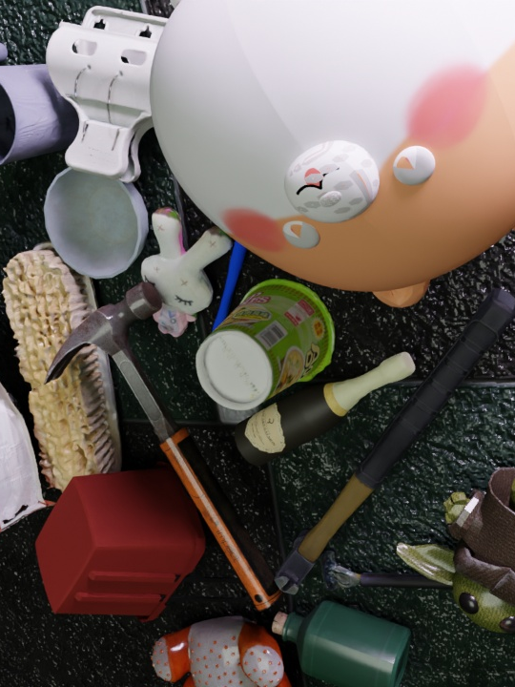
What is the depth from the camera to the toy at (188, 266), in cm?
80.3
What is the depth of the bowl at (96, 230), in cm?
81.6
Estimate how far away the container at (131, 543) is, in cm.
89.0
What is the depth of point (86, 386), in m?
0.860
